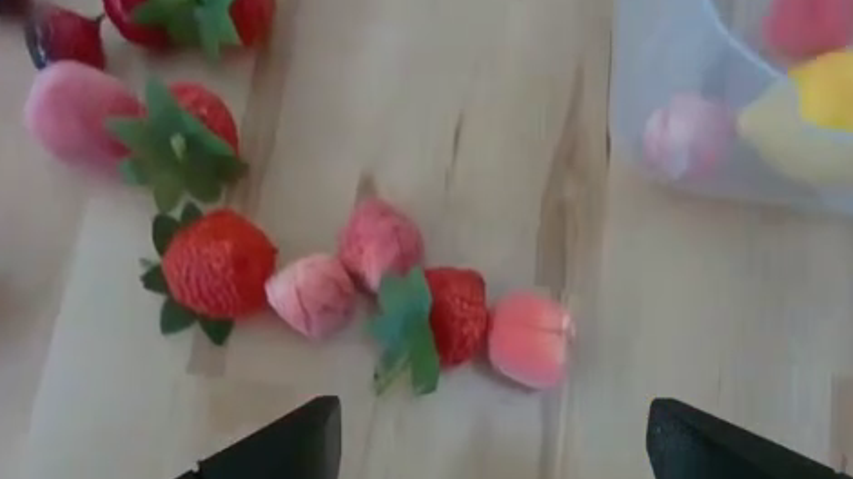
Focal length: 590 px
lens-to-red strawberry located at (458, 285) distance: 0.175 metres
the red strawberry located at (458, 285) long side: 0.028 metres
true width of the red strawberry located at (458, 285): 0.018 metres
